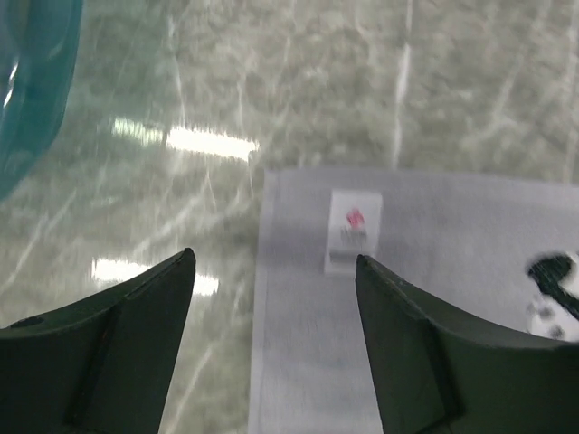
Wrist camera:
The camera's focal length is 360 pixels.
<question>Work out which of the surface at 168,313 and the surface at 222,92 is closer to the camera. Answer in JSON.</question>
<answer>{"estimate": "surface at 168,313"}</answer>
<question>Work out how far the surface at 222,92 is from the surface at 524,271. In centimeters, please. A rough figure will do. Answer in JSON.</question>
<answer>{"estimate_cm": 21}</answer>
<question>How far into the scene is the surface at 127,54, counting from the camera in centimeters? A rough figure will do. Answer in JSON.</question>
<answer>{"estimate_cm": 19}</answer>
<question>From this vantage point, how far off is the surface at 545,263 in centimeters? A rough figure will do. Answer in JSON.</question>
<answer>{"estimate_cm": 22}</answer>
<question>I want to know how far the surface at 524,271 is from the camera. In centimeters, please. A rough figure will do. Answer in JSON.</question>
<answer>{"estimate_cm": 22}</answer>
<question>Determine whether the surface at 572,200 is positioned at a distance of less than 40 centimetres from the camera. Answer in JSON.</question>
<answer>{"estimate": true}</answer>
